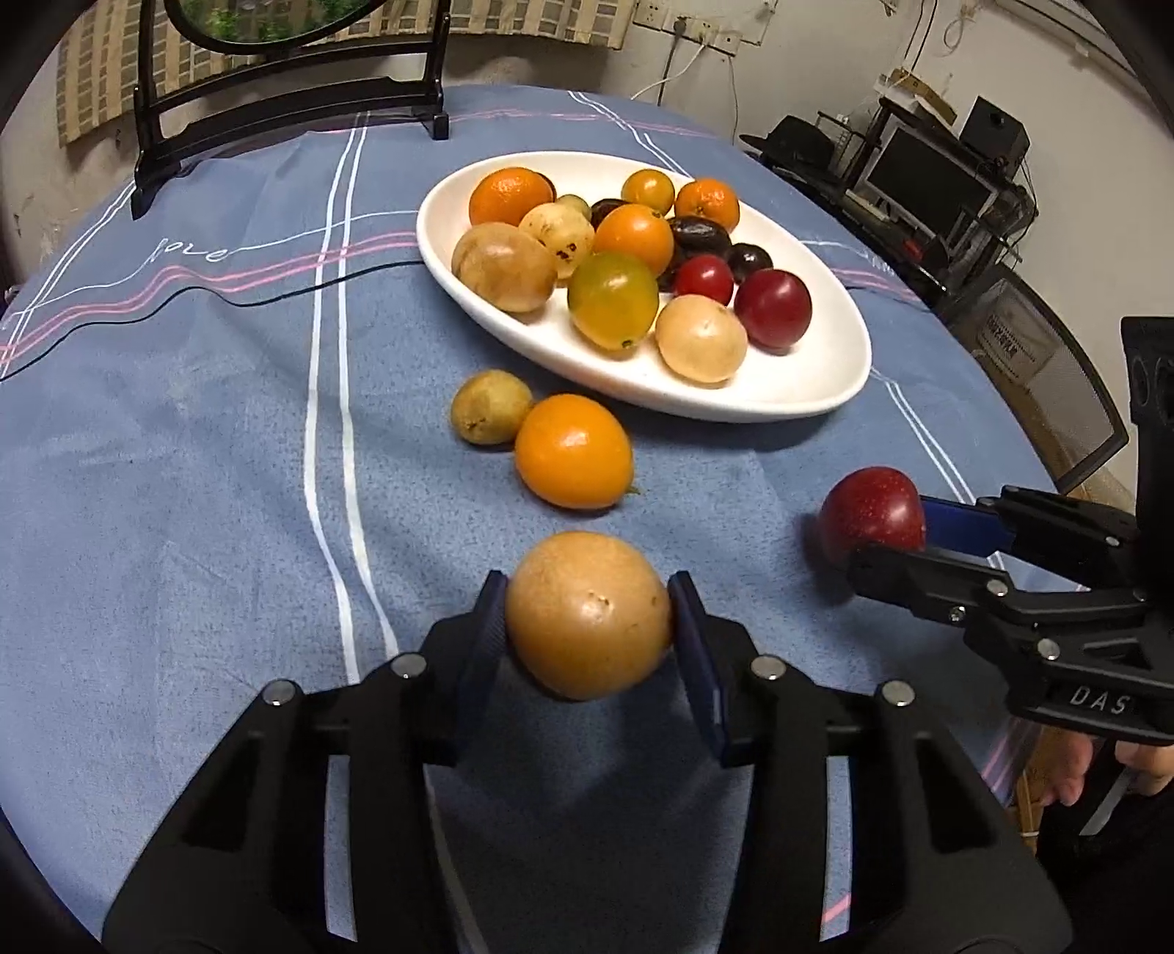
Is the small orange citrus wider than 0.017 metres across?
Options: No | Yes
Yes
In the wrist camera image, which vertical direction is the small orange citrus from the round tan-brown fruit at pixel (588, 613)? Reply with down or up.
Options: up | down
up
